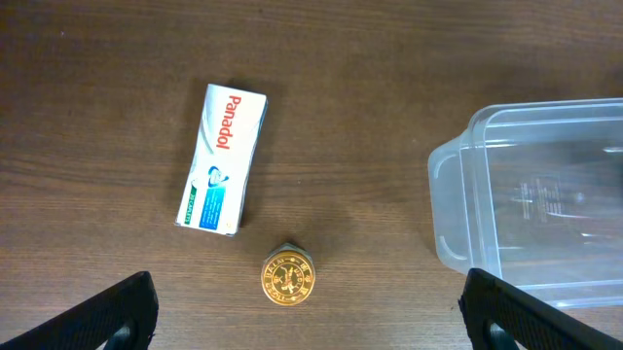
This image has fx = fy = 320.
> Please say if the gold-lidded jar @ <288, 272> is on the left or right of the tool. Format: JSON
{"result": "left"}
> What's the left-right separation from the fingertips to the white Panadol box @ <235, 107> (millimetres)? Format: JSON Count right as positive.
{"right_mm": -65}
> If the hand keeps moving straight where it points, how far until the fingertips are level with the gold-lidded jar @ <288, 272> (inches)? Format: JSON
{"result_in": 4.2}
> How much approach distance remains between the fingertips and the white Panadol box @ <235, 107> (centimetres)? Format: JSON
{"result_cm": 19.4}
